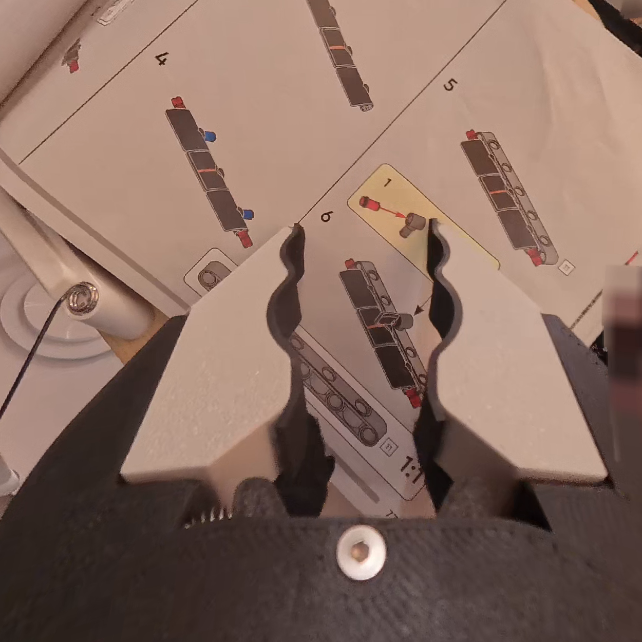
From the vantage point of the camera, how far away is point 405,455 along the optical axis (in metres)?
0.15

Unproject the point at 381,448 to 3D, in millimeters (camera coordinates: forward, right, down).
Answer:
(147, 22, 42)

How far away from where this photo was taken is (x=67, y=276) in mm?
151

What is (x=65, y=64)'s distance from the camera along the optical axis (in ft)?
0.51

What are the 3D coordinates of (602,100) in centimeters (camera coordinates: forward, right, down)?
(13.6, 10.7, -8.3)

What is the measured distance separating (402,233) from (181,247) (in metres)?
0.08

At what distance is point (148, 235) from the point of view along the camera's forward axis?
0.493 feet

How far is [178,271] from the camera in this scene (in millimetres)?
150

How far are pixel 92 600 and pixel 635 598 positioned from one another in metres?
0.06

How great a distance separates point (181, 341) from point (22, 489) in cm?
3.2

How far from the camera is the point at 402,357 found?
14.5cm

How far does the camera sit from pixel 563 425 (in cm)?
6.8

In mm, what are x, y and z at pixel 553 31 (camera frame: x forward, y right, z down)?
(137, 90, -112)

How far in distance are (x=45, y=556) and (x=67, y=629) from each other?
0.042 ft

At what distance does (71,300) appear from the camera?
0.494 feet

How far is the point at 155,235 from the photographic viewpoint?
0.15 m
